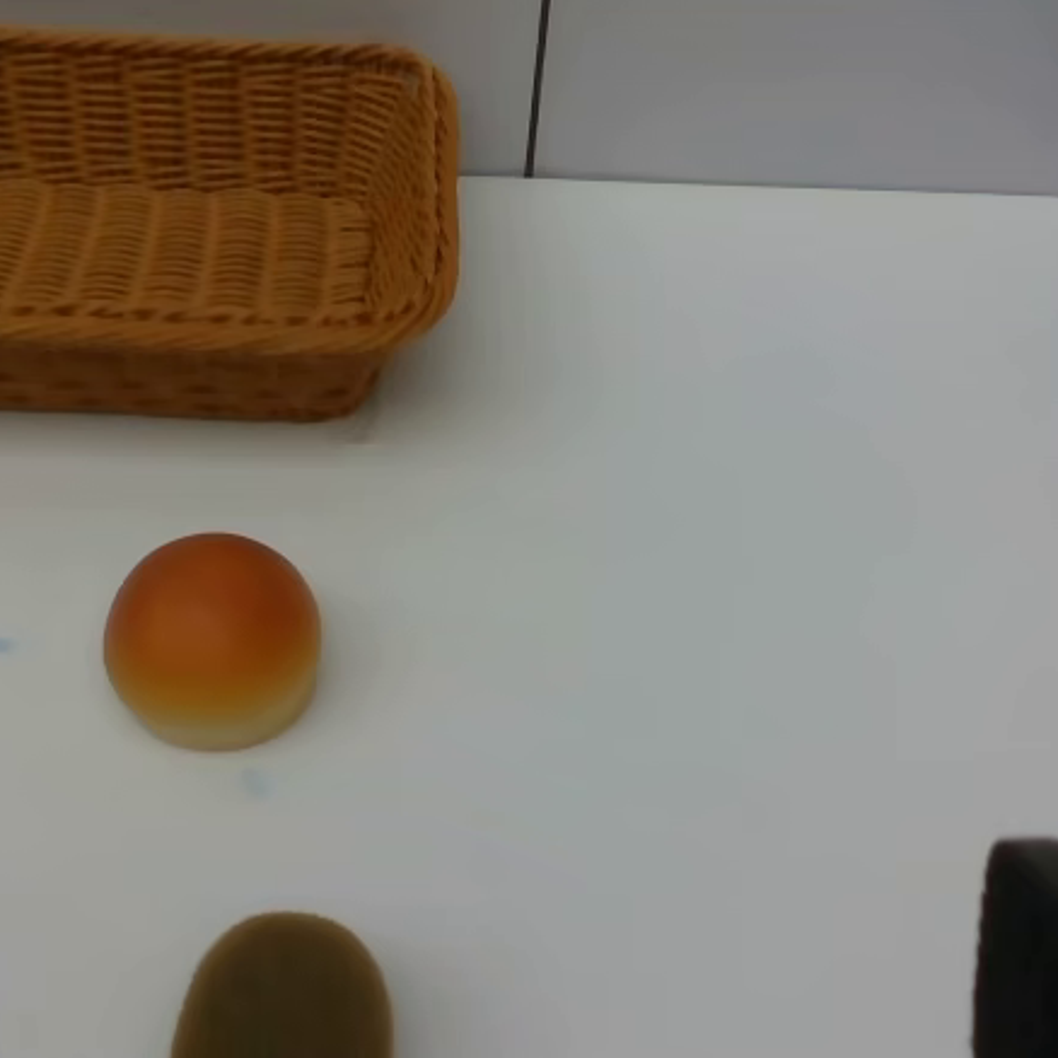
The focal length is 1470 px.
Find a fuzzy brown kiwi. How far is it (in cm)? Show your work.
Pixel: (283, 1035)
Opposite edges: (179, 1019), (390, 1019)
Apparent size = 390 − 179 = 211 px
True size ≈ 5.0 cm
Distance from the camera = focal length × true size / apparent size = 1470 × 5.0 / 211 = 34.8 cm
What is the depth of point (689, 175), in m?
0.66
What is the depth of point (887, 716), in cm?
47.0
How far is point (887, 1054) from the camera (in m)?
0.39
